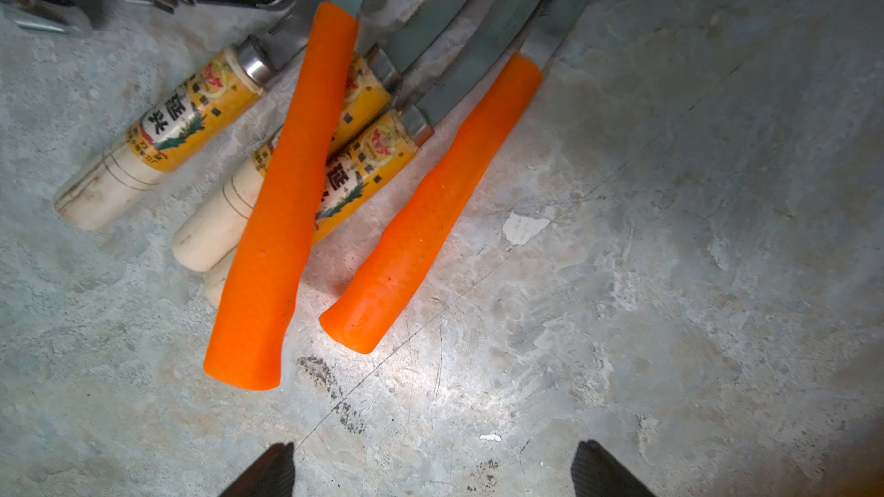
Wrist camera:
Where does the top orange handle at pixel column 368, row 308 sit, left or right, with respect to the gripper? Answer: left
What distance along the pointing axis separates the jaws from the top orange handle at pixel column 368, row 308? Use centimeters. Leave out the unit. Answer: 6.9
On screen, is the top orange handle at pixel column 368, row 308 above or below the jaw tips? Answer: above
